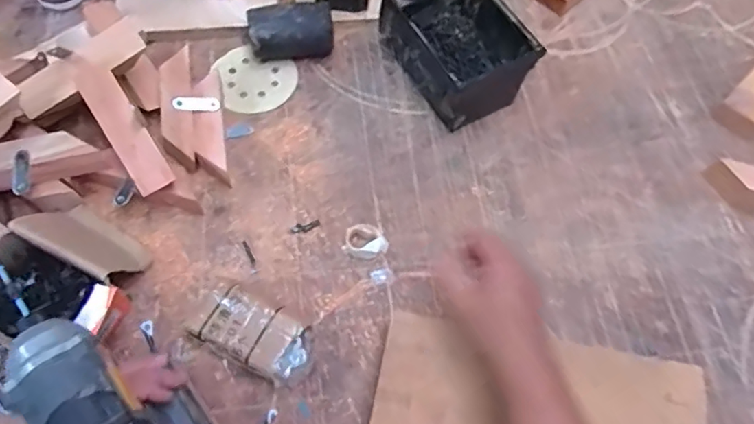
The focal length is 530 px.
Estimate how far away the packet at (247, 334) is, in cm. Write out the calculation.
Opposite edges: (197, 304), (311, 363)
Actual span ≈ 13.8 cm
Span in the image = √((311 - 197)² + (363 - 304)²) = 128 px
Depth = focal length × actual span / span in the image = 530 × 13.8 / 128 = 57.1 cm
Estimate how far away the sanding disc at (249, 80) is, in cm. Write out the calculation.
Opposite edges: (210, 68), (297, 68)
Actual span ≈ 12.3 cm
Span in the image = 297 - 210 = 87 px
Depth = focal length × actual span / span in the image = 530 × 12.3 / 87 = 74.9 cm
